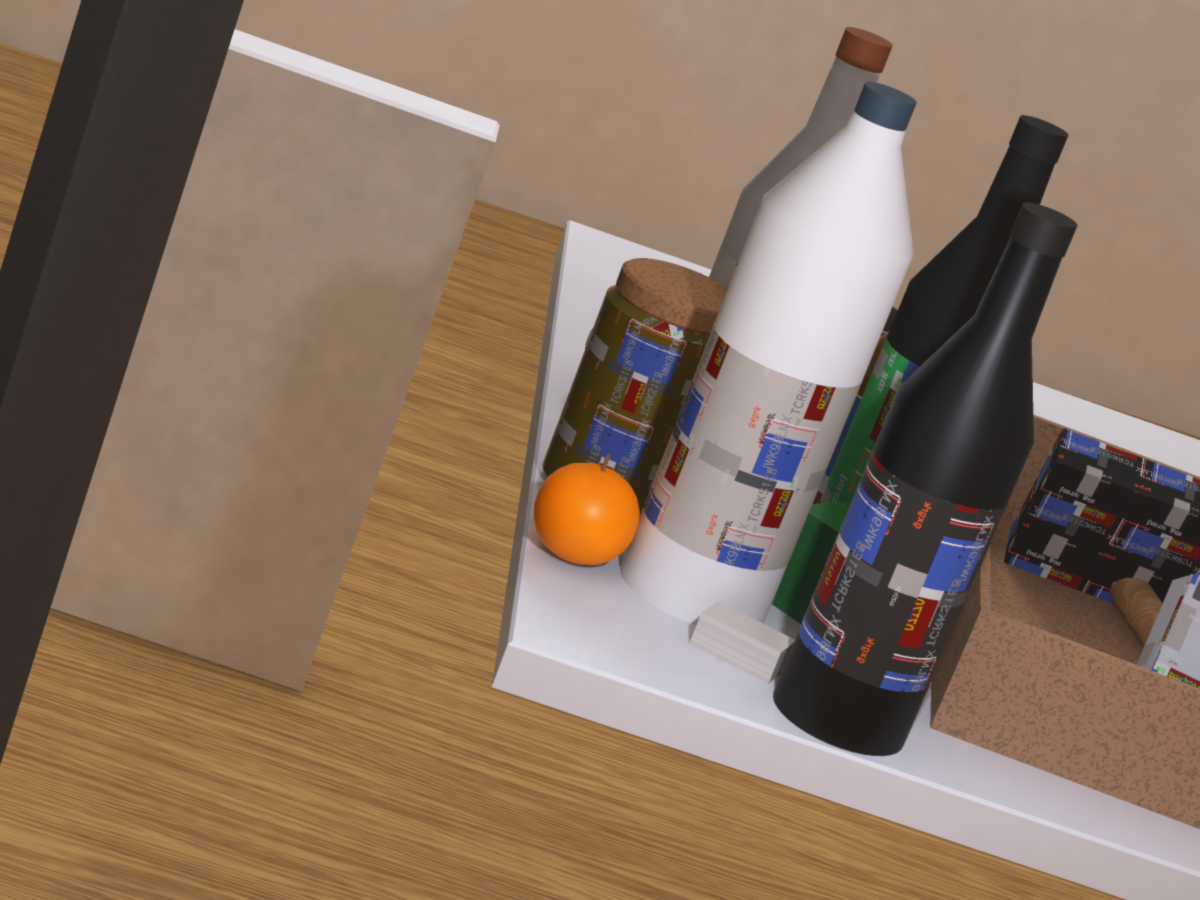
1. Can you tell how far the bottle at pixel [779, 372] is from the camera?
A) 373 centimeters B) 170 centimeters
B
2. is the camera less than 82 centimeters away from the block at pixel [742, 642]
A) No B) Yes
A
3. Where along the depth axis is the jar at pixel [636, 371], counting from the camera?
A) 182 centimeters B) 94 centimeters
A
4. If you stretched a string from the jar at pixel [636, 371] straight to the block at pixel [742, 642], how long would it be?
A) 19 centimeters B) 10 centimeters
A
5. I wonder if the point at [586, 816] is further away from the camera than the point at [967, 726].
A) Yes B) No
A
